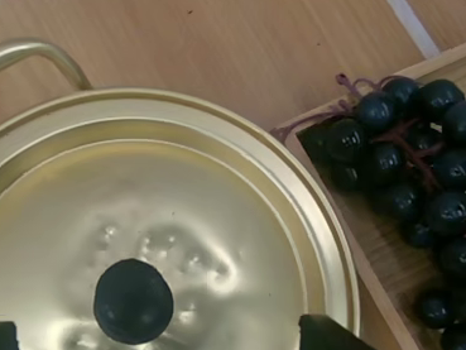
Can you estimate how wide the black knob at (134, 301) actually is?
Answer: ~26 mm
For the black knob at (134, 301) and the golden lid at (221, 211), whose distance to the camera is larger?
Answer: the golden lid
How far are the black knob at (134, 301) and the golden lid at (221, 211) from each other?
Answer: ~59 mm
